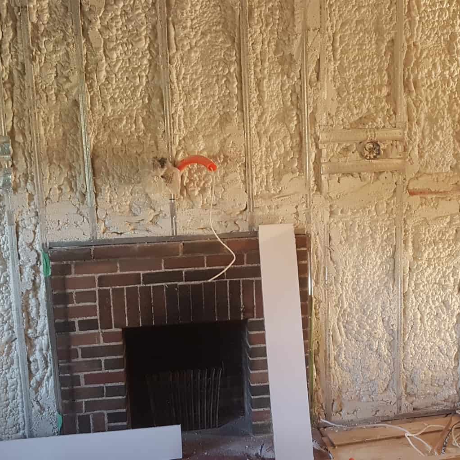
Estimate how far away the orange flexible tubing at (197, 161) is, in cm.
205.3
